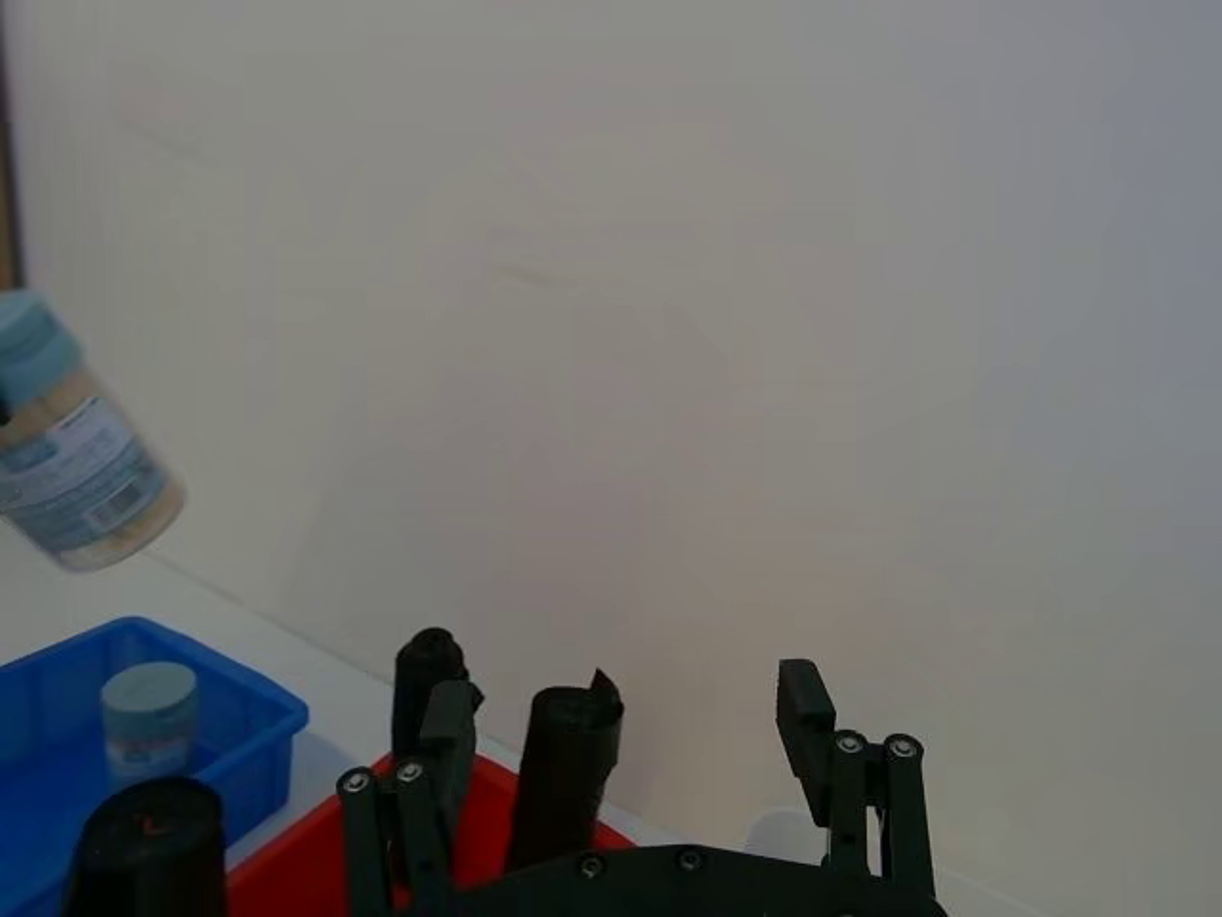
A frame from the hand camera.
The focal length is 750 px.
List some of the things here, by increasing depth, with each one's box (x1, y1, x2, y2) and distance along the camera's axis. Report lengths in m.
red plastic bin: [229, 758, 634, 917], 0.395 m
blue plastic bin: [0, 617, 307, 917], 0.480 m

